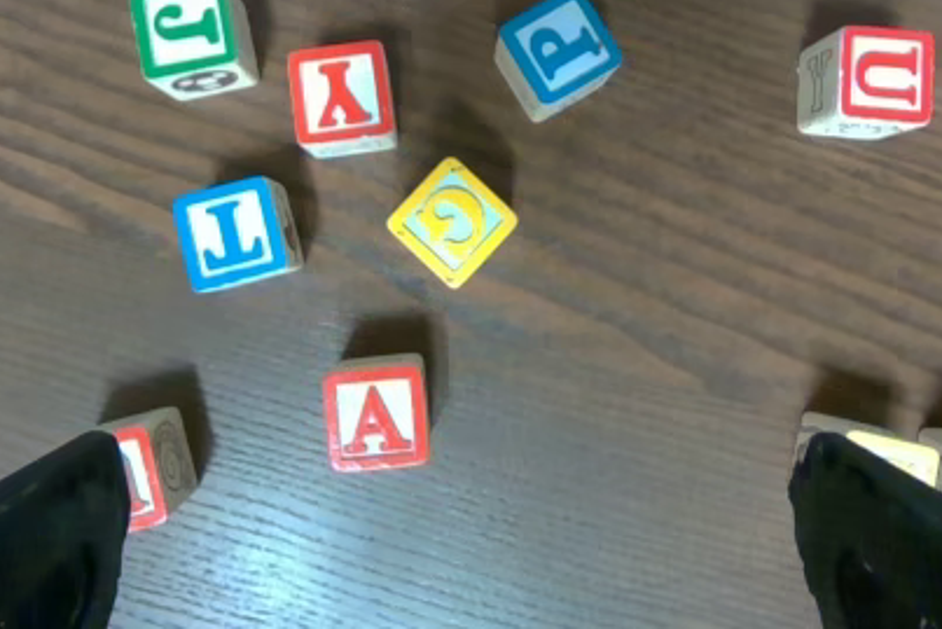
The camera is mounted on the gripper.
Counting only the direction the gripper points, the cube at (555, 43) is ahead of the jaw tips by 6.5 in.
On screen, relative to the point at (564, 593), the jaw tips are higher.
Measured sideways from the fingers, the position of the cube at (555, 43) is 1.3 in right.
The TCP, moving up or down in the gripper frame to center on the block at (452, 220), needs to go 1.3 in down.
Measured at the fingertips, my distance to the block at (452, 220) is 5.6 in.
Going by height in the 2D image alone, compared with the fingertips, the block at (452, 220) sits higher.
